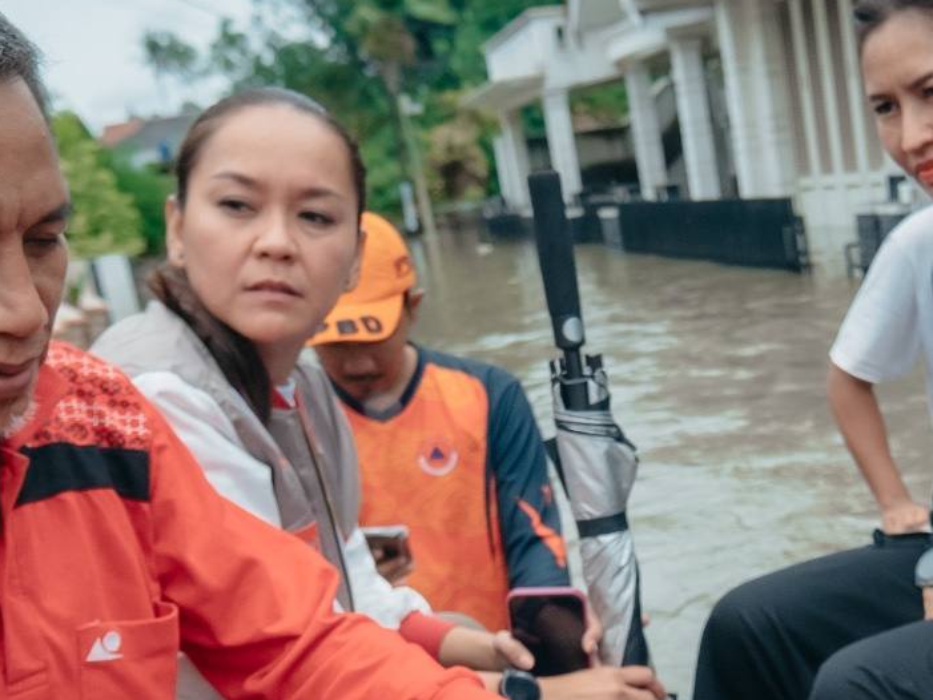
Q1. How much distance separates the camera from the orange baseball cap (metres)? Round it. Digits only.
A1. 2.4

